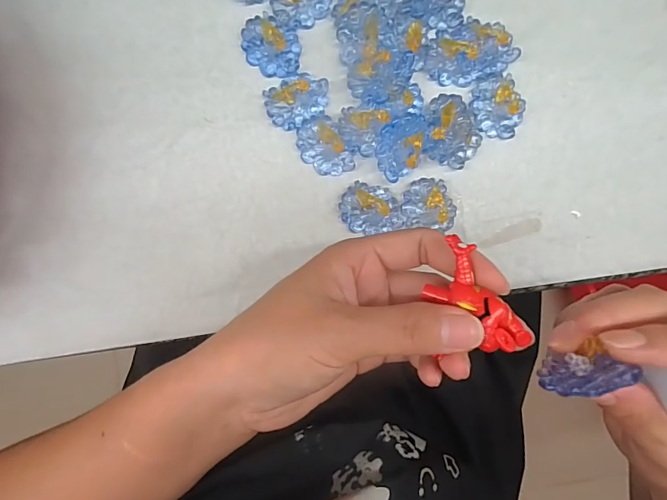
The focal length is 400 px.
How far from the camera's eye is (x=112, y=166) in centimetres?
24.2

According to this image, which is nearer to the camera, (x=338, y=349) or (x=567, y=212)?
(x=338, y=349)

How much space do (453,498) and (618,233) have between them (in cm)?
18.5

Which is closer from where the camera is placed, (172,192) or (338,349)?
(338,349)

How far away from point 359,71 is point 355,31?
24 mm

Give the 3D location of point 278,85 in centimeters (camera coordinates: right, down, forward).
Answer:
(-3.2, -9.6, 23.5)

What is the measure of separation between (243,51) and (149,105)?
2.51 inches

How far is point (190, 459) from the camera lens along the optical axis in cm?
18.0

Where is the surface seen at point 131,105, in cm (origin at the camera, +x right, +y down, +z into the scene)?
(-11.9, -8.6, 24.1)

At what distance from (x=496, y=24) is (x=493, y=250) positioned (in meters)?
0.134

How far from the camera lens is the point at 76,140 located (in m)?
0.240

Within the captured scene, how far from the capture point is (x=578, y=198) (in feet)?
0.800

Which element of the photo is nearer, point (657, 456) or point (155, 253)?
point (657, 456)

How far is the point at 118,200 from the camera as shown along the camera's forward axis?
0.785 feet

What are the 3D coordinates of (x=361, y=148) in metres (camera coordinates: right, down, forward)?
(0.016, -0.059, 0.235)

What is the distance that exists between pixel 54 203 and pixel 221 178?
97 millimetres

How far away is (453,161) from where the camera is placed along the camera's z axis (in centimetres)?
23.9

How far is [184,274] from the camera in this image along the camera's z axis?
24.2 centimetres

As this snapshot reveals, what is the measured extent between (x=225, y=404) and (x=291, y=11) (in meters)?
0.213

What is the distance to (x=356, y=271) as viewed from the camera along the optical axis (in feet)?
0.564

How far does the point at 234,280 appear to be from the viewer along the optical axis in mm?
241
